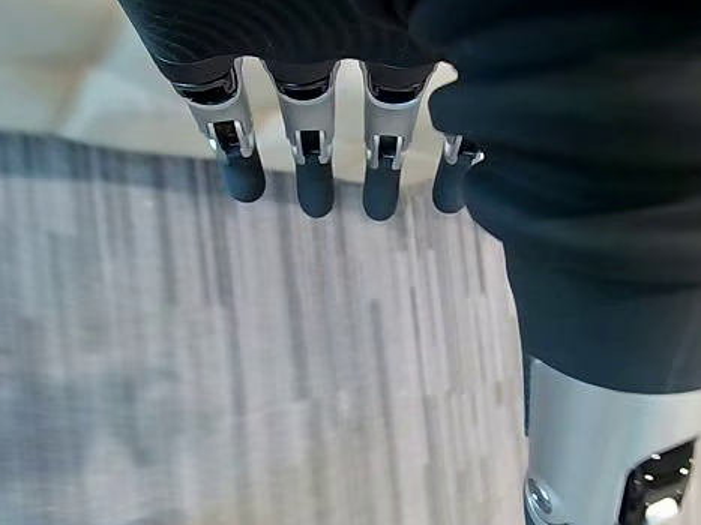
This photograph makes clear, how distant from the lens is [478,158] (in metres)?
0.149

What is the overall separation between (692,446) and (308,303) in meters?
0.710

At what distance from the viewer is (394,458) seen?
2.800 feet

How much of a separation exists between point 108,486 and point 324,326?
38.1 centimetres

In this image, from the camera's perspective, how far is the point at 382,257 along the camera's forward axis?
0.900 metres

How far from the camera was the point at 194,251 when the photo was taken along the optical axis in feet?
2.119

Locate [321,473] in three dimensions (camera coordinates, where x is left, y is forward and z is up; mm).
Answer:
(47, 735, -342)

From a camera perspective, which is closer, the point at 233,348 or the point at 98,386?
the point at 98,386

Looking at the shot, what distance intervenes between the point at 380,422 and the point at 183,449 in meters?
0.370

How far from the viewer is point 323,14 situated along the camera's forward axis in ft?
0.284

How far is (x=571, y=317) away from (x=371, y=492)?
33.09 inches

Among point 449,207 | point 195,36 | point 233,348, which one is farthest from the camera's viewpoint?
point 233,348

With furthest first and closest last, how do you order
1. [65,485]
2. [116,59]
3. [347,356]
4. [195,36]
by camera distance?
[347,356]
[65,485]
[116,59]
[195,36]

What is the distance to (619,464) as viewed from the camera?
0.068 meters

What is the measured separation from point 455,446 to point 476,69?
103.9cm

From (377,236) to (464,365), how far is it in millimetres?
380

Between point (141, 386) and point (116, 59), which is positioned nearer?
point (116, 59)

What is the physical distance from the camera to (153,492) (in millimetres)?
563

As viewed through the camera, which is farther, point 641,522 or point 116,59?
point 116,59

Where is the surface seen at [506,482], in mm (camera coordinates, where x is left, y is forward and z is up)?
(-379, 1109, -535)

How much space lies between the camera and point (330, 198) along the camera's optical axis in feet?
0.661

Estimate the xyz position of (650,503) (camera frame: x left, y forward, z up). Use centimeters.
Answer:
(-4.6, 7.0, -3.7)

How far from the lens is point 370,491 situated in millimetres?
801
